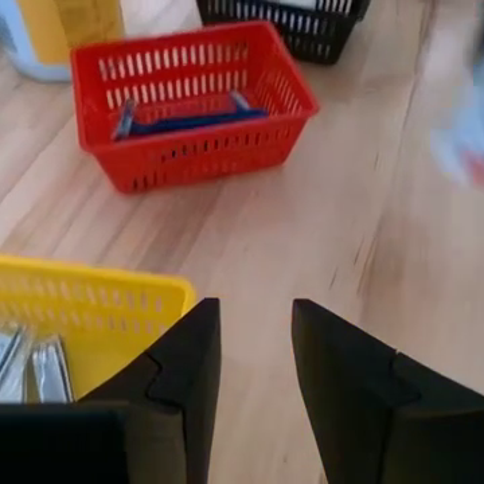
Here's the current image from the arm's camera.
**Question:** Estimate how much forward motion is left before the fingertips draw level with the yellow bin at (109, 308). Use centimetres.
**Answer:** 10.2 cm

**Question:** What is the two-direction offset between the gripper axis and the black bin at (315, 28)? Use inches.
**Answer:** right by 2.8 in, then up by 4.1 in

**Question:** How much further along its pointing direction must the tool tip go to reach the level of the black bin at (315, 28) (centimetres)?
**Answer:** 31.8 cm

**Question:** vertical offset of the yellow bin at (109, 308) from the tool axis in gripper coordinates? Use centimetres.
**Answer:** down by 5.1 cm

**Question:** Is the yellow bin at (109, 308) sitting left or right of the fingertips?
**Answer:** left

